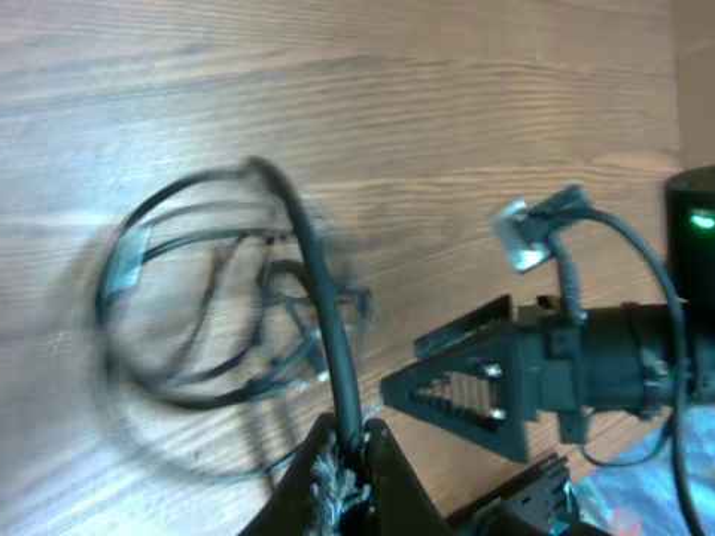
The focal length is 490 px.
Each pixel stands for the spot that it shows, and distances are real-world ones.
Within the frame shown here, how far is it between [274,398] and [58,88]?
0.285 metres

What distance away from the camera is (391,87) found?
479 mm

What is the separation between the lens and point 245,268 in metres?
0.403

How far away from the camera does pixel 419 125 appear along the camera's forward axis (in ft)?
1.631

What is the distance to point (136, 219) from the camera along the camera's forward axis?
14.14 inches

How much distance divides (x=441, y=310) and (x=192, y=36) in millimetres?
343

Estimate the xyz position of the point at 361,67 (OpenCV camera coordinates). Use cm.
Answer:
(0.3, -19.2, 46.2)

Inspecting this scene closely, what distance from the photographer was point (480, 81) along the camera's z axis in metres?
0.543

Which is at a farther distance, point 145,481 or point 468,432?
point 145,481

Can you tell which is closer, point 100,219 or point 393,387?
point 393,387

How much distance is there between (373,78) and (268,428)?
1.110 feet

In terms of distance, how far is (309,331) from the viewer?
43.4cm

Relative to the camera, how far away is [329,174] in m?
0.444

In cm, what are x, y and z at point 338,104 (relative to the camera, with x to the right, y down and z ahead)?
(-1.7, -15.1, 44.9)

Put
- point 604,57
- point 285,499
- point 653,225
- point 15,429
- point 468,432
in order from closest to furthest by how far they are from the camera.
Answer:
point 285,499 < point 468,432 < point 15,429 < point 604,57 < point 653,225

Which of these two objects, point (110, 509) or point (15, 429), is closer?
point (15, 429)

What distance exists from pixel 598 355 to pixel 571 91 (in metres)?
0.491

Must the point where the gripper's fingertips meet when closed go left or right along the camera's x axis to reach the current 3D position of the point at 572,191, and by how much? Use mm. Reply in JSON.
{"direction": "right", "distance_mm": 116}

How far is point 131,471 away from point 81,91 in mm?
278

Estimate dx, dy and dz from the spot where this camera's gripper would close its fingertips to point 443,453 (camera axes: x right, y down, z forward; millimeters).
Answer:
(92, 164, 420)

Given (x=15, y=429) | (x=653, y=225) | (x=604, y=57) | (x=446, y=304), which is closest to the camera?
(x=15, y=429)

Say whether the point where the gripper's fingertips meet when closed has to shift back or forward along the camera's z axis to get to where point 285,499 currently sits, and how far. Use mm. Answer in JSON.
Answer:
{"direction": "back", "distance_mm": 33}

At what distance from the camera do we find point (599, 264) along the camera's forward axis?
2.163 feet

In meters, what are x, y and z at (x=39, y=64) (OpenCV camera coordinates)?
(-0.217, -0.139, 0.328)

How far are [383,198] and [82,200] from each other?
25.8 cm

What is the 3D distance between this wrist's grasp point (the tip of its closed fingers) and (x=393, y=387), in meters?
0.172

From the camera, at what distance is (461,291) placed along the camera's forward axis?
1.728 feet
